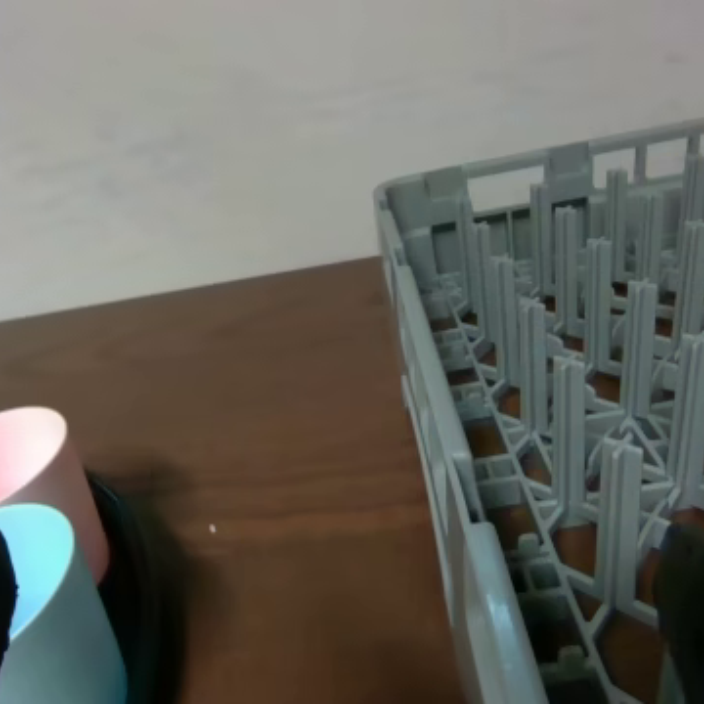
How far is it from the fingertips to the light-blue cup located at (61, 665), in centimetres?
My estimate: 16.2 cm.
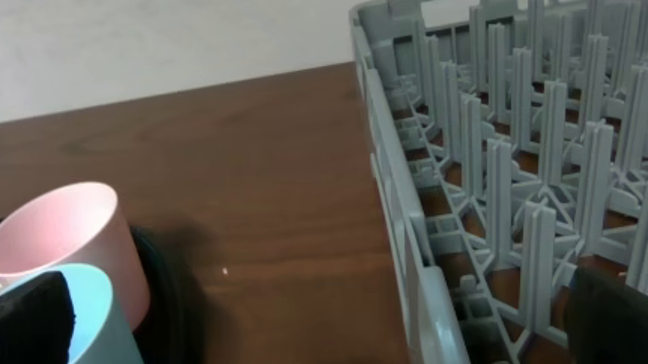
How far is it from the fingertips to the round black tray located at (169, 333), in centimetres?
My estimate: 22.0 cm.
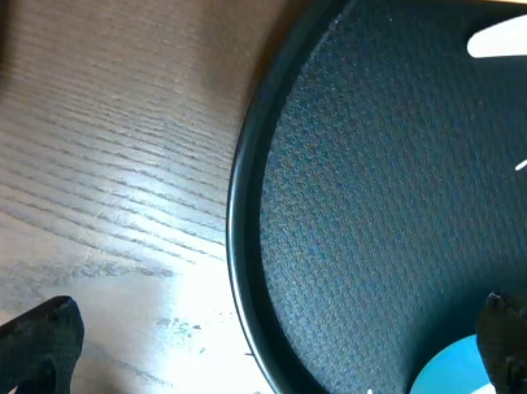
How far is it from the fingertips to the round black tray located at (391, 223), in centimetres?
My estimate: 14.3 cm.
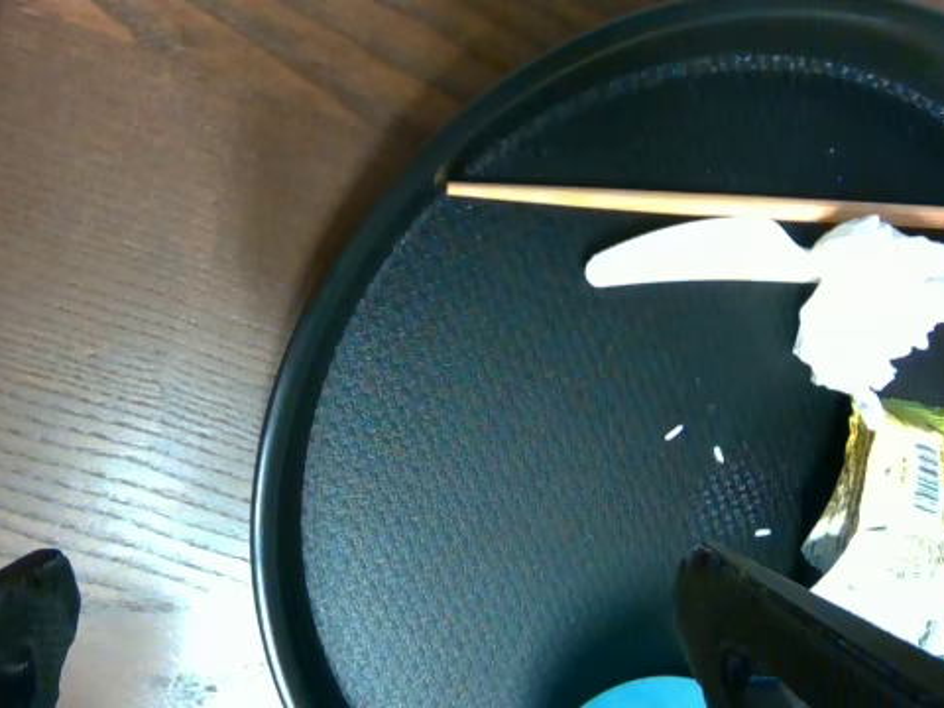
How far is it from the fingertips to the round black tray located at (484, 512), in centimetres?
My estimate: 14.7 cm.
